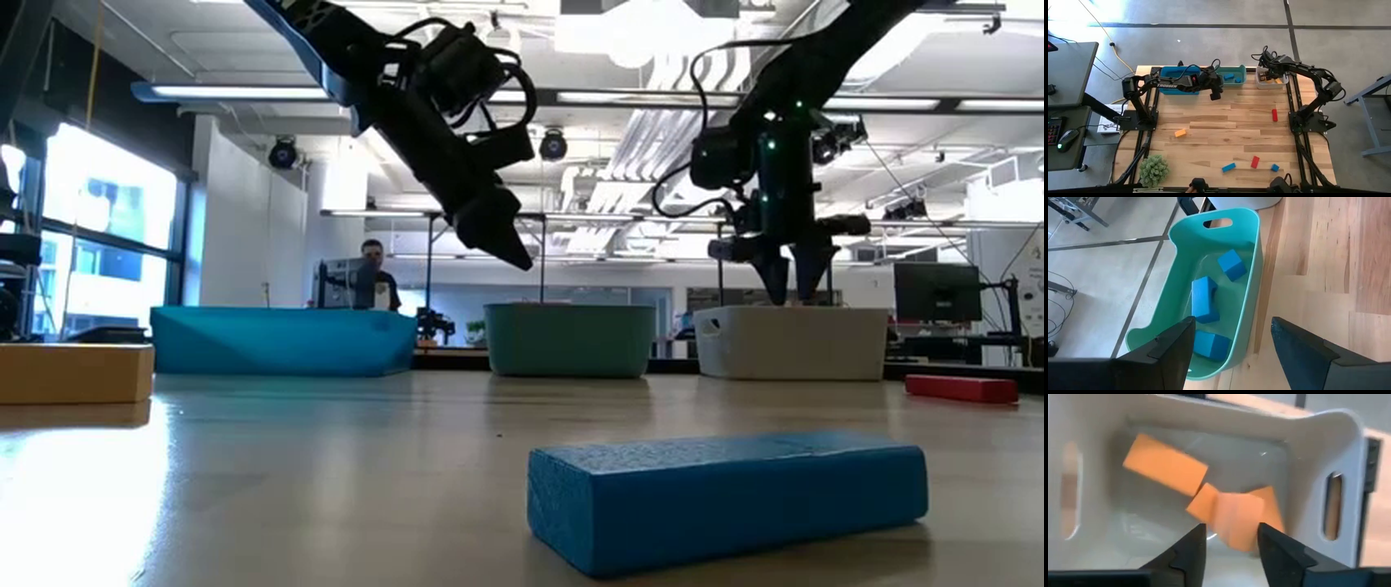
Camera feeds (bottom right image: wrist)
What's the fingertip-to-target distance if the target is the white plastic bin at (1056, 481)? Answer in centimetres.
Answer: Approximately 10.0 centimetres.
